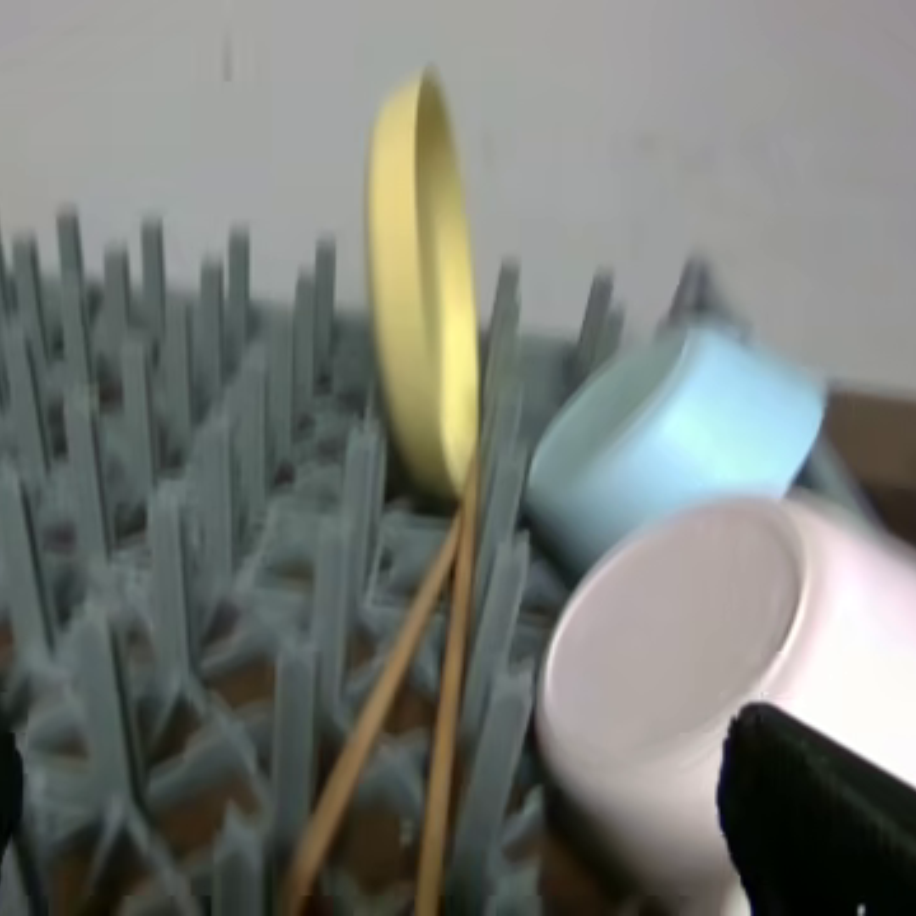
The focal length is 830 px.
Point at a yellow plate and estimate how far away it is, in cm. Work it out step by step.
Location: (413, 367)
Edge pixels: (403, 89), (440, 495)
Size in the image = √((440 − 403)² + (495 − 89)²) = 408 px
Actual size ≈ 16.0 cm
Distance from the camera = focal length × actual size ÷ size in the image = 830 × 16.0 ÷ 408 = 32.5 cm
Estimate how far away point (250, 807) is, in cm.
25.3
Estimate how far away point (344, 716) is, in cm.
28.4
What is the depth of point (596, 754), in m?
0.207
